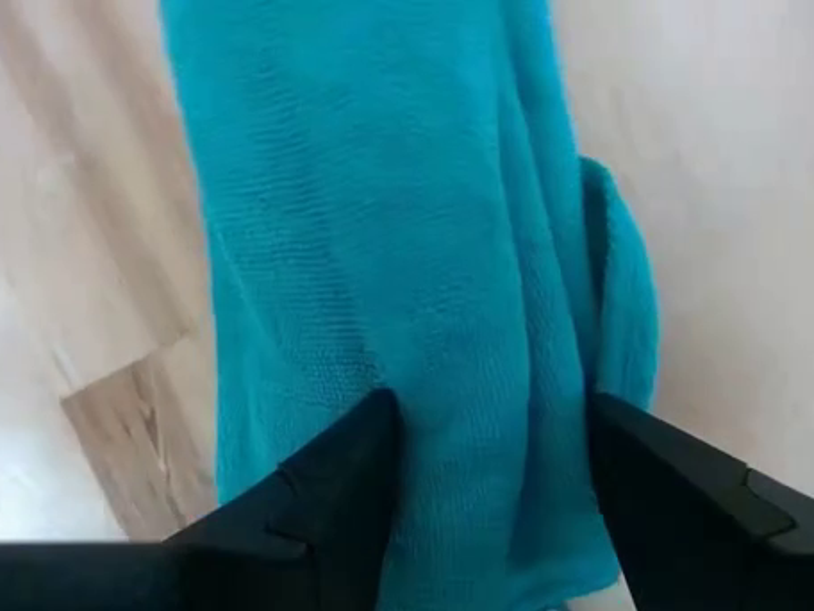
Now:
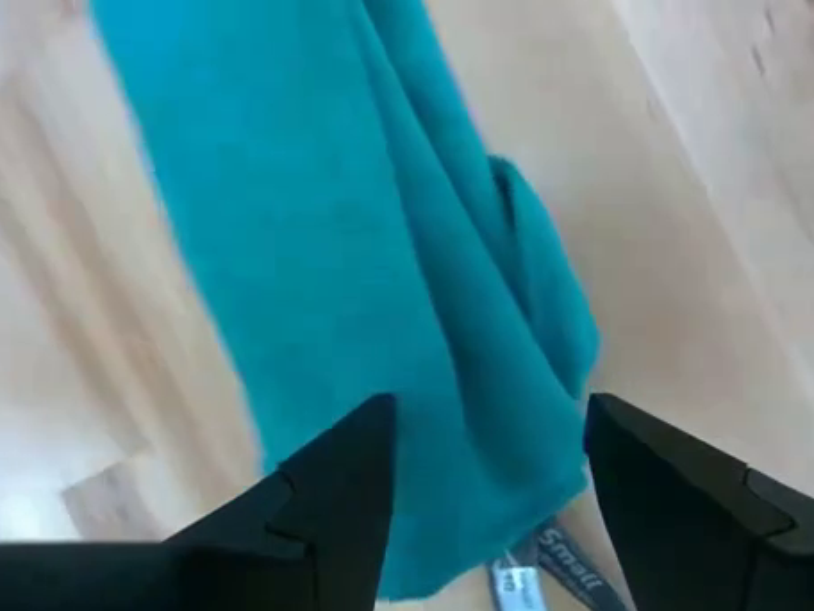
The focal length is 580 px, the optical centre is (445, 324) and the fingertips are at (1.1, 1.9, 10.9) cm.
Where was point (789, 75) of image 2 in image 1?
out of view
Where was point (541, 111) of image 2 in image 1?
out of view
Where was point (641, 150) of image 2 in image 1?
out of view
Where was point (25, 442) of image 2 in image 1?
[18, 333]
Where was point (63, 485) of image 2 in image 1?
[68, 389]
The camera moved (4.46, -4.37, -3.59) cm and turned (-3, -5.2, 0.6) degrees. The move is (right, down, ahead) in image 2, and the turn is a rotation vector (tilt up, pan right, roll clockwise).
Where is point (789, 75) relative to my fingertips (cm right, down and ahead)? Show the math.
Match in image 1: out of view, so can't triangulate
Depth by eye ≈ 13.5 cm
Right of the camera = (x - centre x) * depth / focal length = (789 - 445) * 13.5 / 580 = 8.0 cm
Down from the camera = (y - centre y) * depth / focal length = (75 - 324) * 13.5 / 580 = -5.8 cm
Offset = (right, down, depth) - fingertips = (8.0, -5.8, 13.5) - (1.1, 1.9, 10.9) = (6.9, -7.7, 2.6) cm
Between the fingers? no
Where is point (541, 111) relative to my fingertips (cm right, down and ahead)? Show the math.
Match in image 1: out of view, so can't triangulate
Depth by eye ≈ 14.5 cm
Right of the camera = (x - centre x) * depth / focal length = (541 - 445) * 14.5 / 580 = 2.4 cm
Down from the camera = (y - centre y) * depth / focal length = (111 - 324) * 14.5 / 580 = -5.3 cm
Offset = (right, down, depth) - fingertips = (2.4, -5.3, 14.5) - (1.1, 1.9, 10.9) = (1.3, -7.2, 3.6) cm
Between the fingers? no
